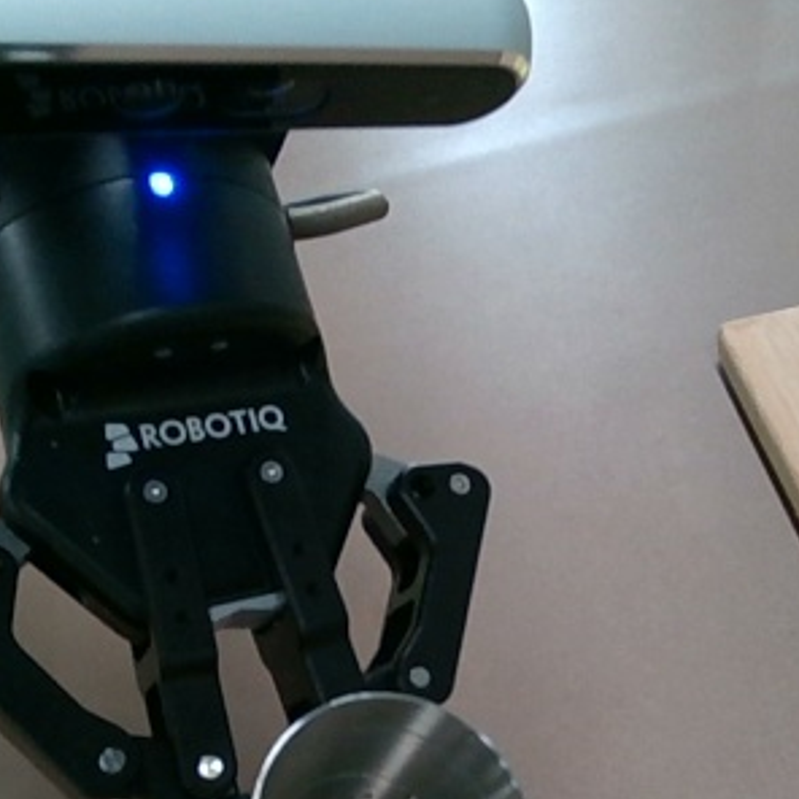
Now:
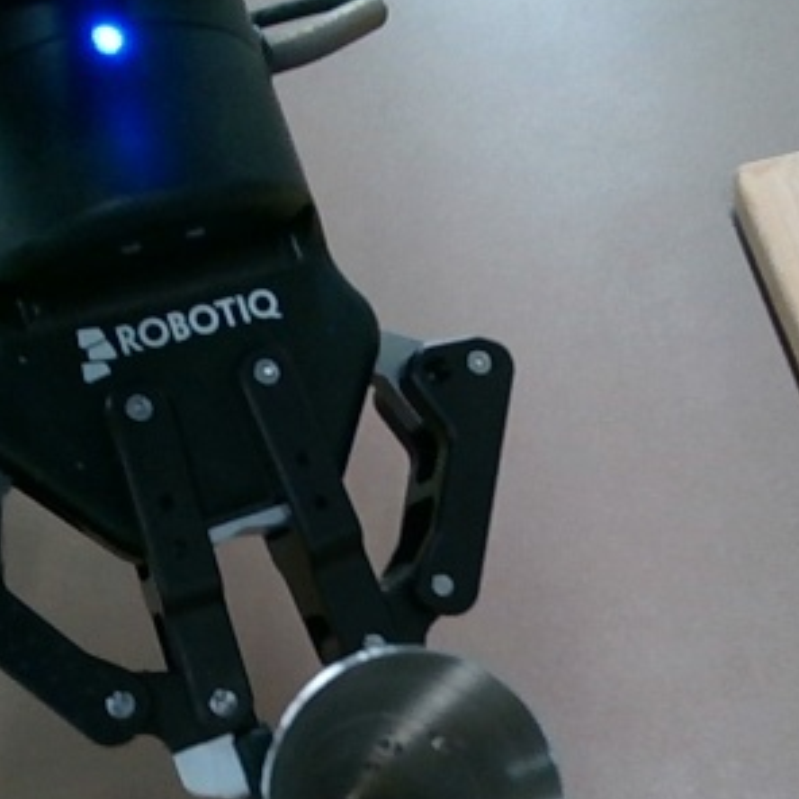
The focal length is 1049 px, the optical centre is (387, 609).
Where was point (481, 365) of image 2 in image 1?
moved
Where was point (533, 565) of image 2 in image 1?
[541, 671]
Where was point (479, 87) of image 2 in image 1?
[484, 266]
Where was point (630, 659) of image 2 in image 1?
[637, 755]
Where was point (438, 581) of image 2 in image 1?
moved
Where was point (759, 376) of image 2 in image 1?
[749, 502]
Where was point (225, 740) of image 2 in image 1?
moved
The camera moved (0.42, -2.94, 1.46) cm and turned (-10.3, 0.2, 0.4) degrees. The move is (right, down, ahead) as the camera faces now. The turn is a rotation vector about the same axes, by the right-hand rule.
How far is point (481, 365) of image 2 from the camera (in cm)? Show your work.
Same point in image 1: it moved, so can't triangulate
Estimated depth: about 21.5 cm
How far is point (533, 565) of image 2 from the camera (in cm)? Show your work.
Same point in image 1: (541, 671)
Lens distortion: small
Corrected for the turn = (541, 671) rotated by (10.3, -0.2, -0.4) degrees = (538, 481)
Disparity in y = 481 - 565 = -84 px
Pixels from centre = 481 - 609 = -128 px
Depth = (focal length * move down - pixels from centre * move ahead) / disparity = (1049 * (-2.94) - (-128) * 1.46) / (-84) = (-3084.06 - (-186.88)) / (-84) = -2897.18 / (-84) = 34.5 cm
